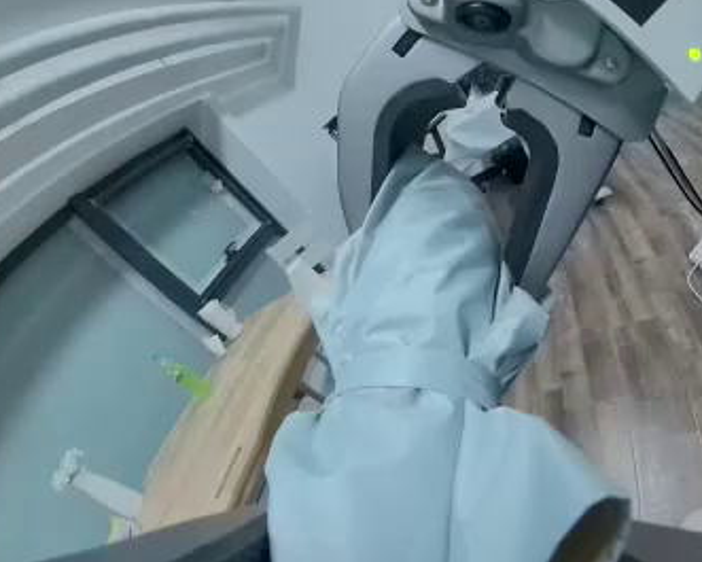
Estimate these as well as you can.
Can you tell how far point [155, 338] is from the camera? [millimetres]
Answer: Approximately 1555 millimetres
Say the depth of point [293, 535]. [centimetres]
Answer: Approximately 5.6 centimetres
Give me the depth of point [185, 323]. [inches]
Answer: Approximately 66.5 inches
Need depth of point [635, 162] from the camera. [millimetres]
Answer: Approximately 1444 millimetres
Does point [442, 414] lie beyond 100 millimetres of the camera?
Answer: Nope
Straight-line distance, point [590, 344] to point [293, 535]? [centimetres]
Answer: Approximately 127.9 centimetres
